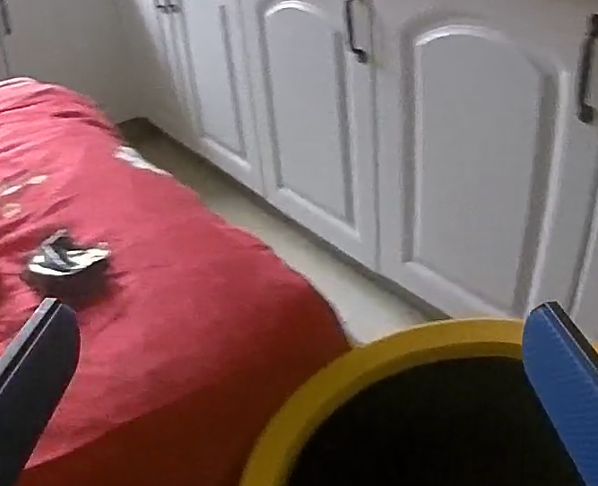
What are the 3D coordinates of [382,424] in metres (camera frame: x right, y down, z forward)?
(0.059, 0.133, 0.381)

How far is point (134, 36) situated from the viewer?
1631 mm

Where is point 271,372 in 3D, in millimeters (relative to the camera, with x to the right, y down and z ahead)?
(-16, 78, 324)

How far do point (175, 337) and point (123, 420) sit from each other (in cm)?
6.2

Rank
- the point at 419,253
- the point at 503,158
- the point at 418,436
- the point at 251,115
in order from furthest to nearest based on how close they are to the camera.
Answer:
the point at 251,115
the point at 419,253
the point at 503,158
the point at 418,436

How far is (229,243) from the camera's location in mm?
395

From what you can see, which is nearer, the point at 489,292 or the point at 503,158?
the point at 503,158

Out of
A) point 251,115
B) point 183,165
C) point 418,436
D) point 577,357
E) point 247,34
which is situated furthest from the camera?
point 183,165

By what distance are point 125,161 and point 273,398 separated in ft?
0.99

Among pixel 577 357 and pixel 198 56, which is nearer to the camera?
pixel 577 357

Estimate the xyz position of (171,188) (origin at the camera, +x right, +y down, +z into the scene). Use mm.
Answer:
(-111, -46, 469)

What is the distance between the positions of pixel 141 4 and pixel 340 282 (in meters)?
1.02

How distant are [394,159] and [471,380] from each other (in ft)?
1.87

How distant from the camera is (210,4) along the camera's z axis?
117.2cm

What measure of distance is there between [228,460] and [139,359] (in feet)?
0.25

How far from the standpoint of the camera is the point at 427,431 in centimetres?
39.7

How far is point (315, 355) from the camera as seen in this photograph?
0.35 meters

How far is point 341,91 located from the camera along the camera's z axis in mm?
925

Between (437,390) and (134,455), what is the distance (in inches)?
8.46

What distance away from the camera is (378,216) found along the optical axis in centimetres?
100.0

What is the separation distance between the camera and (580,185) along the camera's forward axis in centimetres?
61.6

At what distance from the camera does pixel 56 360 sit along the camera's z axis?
0.344 ft

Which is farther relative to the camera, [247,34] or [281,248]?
[281,248]
